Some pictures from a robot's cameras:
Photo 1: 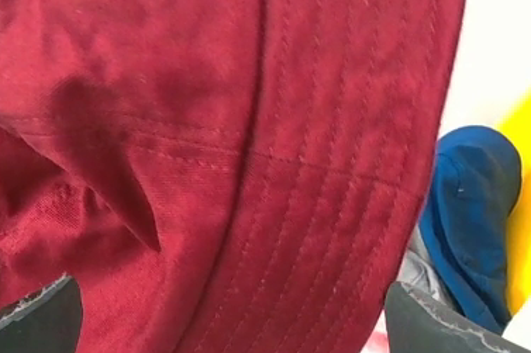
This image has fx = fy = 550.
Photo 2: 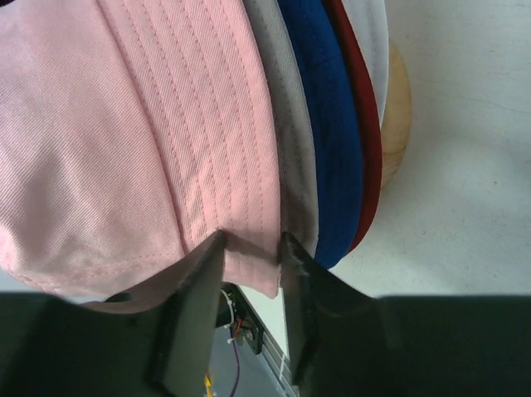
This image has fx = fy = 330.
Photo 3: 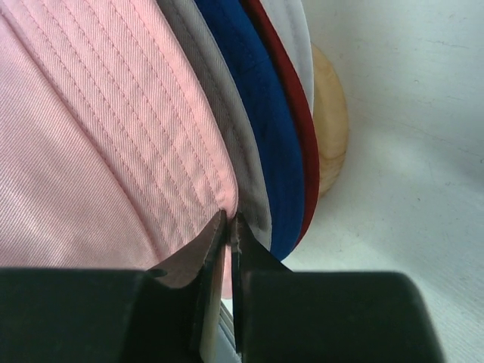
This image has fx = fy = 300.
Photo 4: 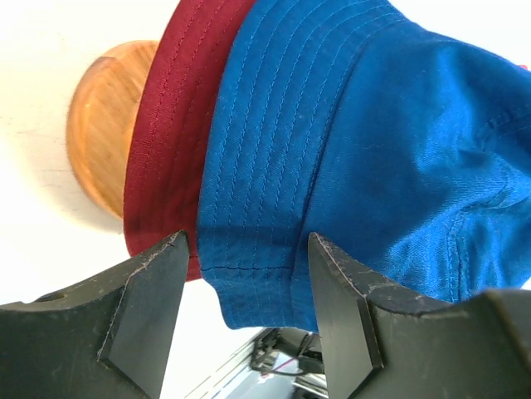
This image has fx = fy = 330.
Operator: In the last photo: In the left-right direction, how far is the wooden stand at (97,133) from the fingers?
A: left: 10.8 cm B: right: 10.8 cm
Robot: A: left: 10.8 cm
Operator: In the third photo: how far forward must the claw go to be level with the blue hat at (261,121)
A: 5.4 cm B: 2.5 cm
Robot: B: 2.5 cm
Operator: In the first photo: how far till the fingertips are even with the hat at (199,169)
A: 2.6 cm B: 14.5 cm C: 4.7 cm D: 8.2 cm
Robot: A: 2.6 cm
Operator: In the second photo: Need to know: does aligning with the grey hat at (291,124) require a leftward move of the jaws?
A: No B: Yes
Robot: A: No
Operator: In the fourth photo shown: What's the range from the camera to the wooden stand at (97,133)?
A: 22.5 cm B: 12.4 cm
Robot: A: 22.5 cm
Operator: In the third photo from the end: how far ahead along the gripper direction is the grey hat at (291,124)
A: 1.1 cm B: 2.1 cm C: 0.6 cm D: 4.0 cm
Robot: B: 2.1 cm
